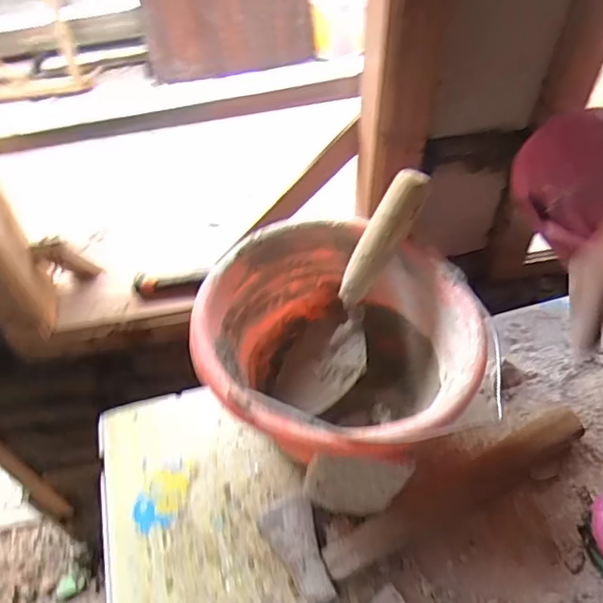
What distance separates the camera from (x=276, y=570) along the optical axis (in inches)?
19.06

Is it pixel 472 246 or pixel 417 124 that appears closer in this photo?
pixel 417 124

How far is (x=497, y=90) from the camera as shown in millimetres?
551

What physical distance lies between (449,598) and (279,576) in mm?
148

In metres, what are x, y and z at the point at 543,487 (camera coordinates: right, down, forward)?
(0.232, 0.179, 0.518)

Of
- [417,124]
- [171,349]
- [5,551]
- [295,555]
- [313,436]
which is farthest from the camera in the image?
[5,551]

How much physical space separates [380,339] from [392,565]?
0.22m

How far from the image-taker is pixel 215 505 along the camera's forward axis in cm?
52.6

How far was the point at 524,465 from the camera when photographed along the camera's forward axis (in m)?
0.52

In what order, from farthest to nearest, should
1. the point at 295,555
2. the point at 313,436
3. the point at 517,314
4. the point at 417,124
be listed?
the point at 517,314 → the point at 417,124 → the point at 295,555 → the point at 313,436

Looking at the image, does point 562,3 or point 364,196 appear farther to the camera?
point 364,196

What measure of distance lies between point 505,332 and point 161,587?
0.45m

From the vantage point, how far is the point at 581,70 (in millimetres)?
547

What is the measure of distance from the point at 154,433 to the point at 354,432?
26.9cm

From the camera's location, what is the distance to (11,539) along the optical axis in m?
1.24

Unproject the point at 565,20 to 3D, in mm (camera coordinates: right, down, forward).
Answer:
(248, -264, 507)

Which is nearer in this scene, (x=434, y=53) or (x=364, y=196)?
(x=434, y=53)

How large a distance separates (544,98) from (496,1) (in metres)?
0.13

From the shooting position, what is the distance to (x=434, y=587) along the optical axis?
1.536ft

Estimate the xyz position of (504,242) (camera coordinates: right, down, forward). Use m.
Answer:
(0.270, -0.079, 0.719)

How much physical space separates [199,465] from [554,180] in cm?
42.4

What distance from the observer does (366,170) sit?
663 millimetres

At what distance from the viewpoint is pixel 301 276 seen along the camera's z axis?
0.57 meters
